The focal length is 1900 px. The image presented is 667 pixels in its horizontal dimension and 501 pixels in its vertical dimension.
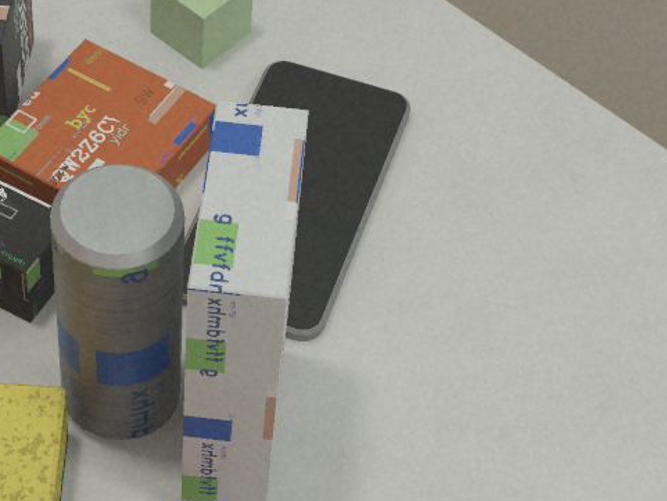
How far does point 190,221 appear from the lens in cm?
91.4

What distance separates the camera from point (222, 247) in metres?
0.696

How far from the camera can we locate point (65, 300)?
76.4cm

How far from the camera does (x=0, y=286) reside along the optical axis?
2.819 ft

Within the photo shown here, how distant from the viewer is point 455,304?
0.897 meters

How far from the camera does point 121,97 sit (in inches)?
36.25

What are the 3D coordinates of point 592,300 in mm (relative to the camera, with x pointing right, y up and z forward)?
(122, -24, 904)

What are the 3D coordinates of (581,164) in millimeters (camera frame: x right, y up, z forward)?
(124, 43, 956)

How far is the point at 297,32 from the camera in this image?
99.6cm

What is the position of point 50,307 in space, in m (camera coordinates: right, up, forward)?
(-0.131, -0.026, 0.877)

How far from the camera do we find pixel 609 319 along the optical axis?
0.898 meters

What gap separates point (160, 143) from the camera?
0.905 metres
